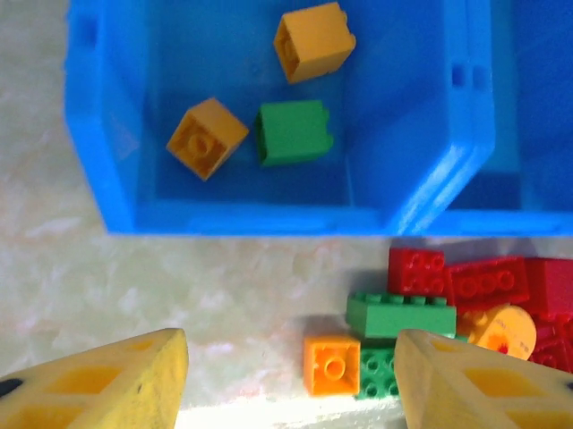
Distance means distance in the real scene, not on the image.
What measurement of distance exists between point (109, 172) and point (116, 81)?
3.6 cm

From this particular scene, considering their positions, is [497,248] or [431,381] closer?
[431,381]

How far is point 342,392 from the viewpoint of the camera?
0.216 meters

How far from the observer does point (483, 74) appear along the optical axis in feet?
0.486

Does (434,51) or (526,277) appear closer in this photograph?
(434,51)

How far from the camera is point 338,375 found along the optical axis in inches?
8.57

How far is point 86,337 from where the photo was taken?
0.680 feet

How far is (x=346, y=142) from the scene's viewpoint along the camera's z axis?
0.246m

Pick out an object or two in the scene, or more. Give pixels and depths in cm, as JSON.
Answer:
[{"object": "green brick", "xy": [292, 133], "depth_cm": 20.9}]

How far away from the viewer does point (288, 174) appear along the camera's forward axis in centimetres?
23.8

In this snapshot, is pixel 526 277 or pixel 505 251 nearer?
pixel 526 277

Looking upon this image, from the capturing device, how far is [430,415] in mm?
72

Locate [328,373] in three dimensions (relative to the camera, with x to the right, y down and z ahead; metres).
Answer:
(0.026, 0.099, 0.218)

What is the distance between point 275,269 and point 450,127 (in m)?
0.139

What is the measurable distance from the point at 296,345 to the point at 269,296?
0.038 m

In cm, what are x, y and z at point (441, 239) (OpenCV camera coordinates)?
(11.7, 2.0, 26.5)

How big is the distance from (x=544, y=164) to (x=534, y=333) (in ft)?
0.408

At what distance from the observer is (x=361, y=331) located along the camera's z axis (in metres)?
0.221
